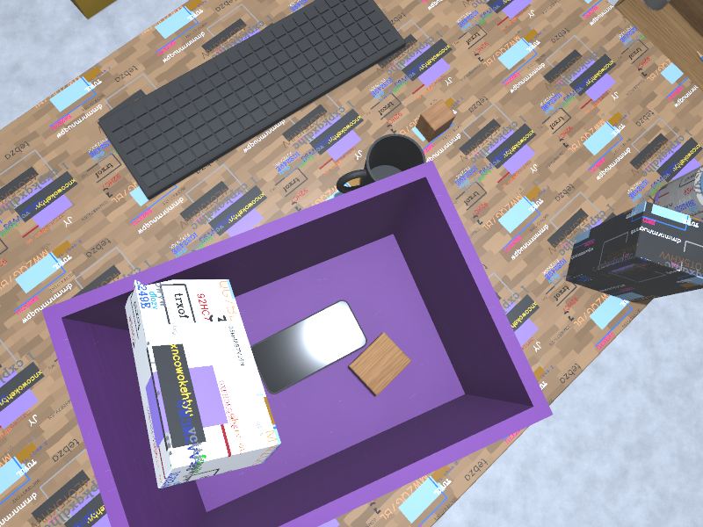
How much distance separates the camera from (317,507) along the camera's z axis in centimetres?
43.2

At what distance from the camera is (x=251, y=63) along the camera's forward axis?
2.388 feet

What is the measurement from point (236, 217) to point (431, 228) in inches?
11.49

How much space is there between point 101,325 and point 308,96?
1.352 feet

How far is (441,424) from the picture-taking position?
54.6 cm

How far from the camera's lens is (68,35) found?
1.608 m

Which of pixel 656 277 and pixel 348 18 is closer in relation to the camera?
pixel 656 277

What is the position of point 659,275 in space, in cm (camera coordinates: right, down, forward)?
(35.3, 1.4, 58.6)

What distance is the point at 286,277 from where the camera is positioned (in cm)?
68.4

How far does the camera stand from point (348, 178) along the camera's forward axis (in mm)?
636

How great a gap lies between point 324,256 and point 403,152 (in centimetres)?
17.2

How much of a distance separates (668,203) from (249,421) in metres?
0.634

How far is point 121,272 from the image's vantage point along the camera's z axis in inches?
26.55

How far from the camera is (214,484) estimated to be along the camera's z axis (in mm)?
628

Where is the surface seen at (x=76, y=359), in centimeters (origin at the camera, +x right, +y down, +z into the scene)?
(-23.8, 8.3, 44.3)

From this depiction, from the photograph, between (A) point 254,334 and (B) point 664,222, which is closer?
(B) point 664,222

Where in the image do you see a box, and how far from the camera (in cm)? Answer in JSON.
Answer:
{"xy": [198, 380], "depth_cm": 42.2}

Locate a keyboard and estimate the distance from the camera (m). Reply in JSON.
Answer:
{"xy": [248, 90], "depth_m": 0.723}

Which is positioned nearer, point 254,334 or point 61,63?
point 254,334

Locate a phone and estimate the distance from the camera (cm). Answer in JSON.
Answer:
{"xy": [308, 346], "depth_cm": 66.0}
